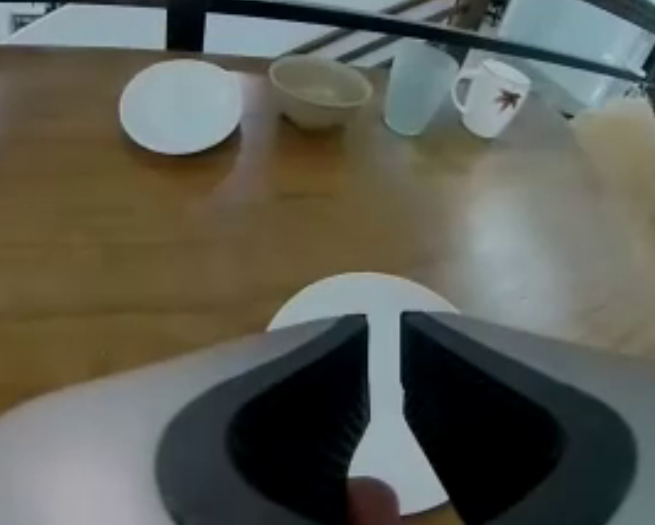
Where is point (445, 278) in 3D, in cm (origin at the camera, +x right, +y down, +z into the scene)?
(9.7, 1.6, 30.6)

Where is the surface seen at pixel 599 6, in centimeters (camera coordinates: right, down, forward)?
(66.4, -58.2, 60.1)

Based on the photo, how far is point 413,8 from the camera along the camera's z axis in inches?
69.69

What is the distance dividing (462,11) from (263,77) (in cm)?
213.9

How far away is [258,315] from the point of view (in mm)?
256

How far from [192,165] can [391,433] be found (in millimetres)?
262

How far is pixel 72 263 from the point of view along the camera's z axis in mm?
242

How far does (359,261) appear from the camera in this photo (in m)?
0.30

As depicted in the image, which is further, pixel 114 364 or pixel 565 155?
pixel 565 155

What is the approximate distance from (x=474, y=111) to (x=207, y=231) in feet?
1.23

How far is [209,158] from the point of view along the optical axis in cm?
33.2

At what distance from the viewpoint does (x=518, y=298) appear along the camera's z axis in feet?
1.00

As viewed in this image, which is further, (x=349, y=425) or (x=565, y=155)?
(x=565, y=155)

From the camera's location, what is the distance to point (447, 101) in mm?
504

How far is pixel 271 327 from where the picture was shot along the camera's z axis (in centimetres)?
23.7

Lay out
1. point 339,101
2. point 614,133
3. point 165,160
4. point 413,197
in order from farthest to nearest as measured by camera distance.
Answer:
point 339,101 > point 413,197 > point 165,160 > point 614,133

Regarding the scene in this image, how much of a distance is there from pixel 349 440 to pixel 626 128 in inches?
6.54
